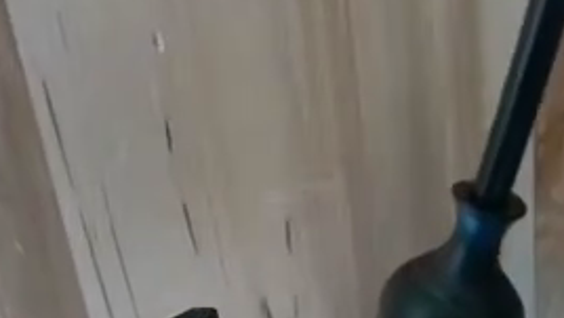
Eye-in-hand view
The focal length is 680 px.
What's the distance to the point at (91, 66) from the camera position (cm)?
The depth is 13.7 centimetres.
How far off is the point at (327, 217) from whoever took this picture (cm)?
It's 13.5 centimetres away.
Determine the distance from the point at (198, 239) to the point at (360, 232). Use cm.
I'd say 3.3 centimetres.
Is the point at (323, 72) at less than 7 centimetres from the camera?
no
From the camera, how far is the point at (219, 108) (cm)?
It's 13.4 centimetres away.
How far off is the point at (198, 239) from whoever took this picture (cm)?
14.2 centimetres.
